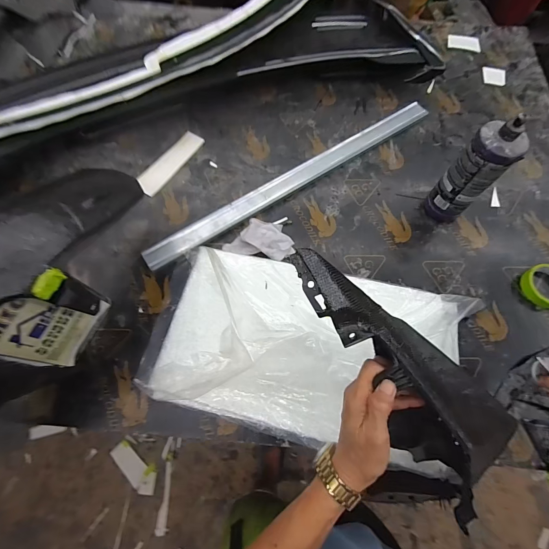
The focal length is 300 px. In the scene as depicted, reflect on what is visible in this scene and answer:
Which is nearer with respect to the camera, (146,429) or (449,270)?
(146,429)

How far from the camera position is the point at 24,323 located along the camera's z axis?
0.417 meters

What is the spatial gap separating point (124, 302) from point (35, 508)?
1.163 metres

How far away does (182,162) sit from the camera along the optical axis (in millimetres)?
730

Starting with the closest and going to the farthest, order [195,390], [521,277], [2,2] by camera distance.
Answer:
[195,390], [521,277], [2,2]

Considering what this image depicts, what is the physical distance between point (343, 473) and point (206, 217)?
528 millimetres

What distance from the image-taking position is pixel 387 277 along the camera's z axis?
64.2 centimetres

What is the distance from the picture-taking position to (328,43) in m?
0.799

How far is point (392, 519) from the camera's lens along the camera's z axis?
1186mm

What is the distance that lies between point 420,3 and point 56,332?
9.166ft

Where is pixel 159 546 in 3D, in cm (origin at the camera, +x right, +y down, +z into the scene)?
(-42.4, 99.5, 111.4)

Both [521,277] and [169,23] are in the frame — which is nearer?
[521,277]

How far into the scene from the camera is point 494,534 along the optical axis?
117.7cm

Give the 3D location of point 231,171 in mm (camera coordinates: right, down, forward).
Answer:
(-105, -248, 730)

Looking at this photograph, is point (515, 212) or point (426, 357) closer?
point (426, 357)

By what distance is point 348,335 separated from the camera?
0.971 feet

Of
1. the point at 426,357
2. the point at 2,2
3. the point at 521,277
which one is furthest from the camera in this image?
the point at 2,2

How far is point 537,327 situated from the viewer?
0.601 m

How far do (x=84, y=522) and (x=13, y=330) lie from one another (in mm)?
1157

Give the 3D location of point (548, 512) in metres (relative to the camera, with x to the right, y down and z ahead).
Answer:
(1.066, 0.929, 1.210)

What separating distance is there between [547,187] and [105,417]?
3.483 feet

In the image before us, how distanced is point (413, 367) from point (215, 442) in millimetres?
1161

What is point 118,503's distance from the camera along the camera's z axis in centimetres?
114.7
